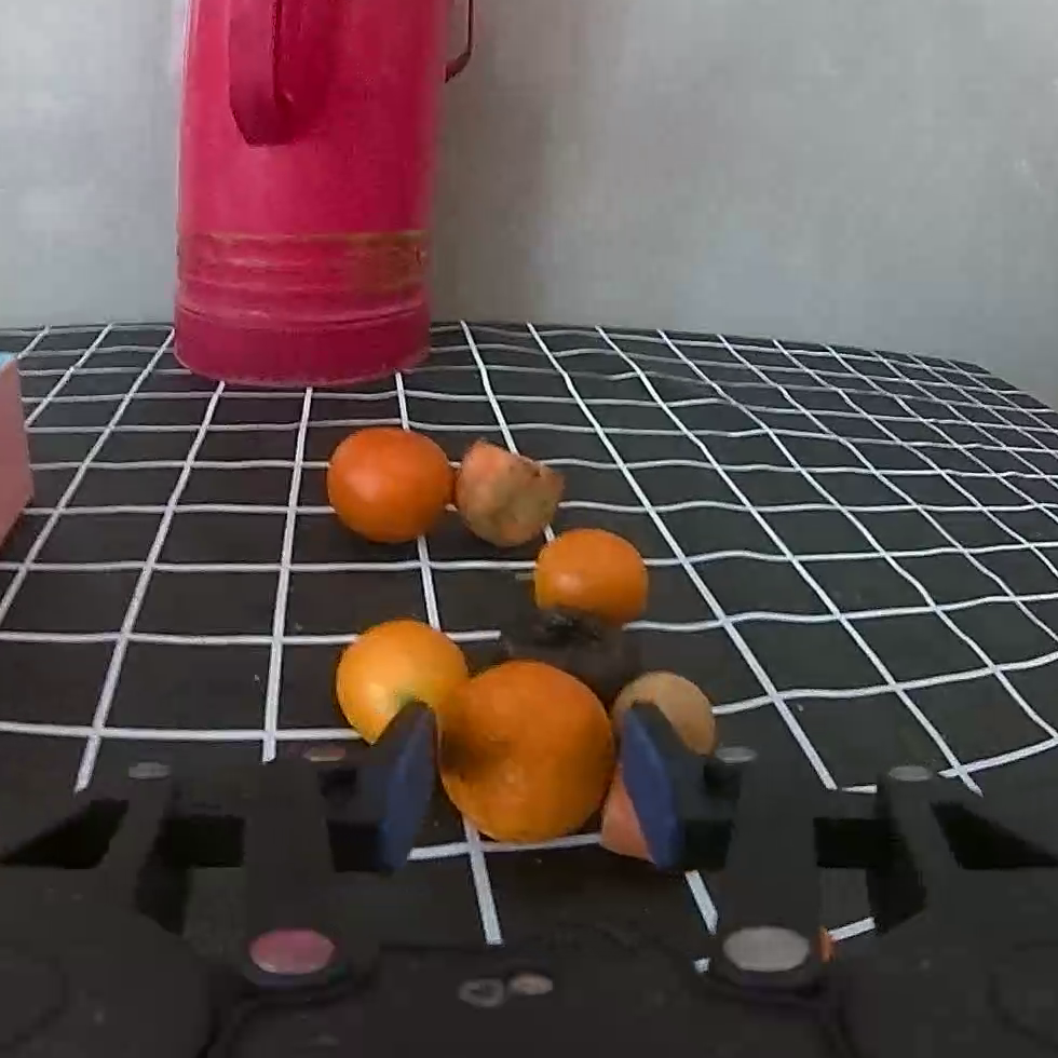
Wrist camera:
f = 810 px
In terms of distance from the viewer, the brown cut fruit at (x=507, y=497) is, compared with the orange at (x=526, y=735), farther.
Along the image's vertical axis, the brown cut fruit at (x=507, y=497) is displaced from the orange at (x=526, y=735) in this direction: up.
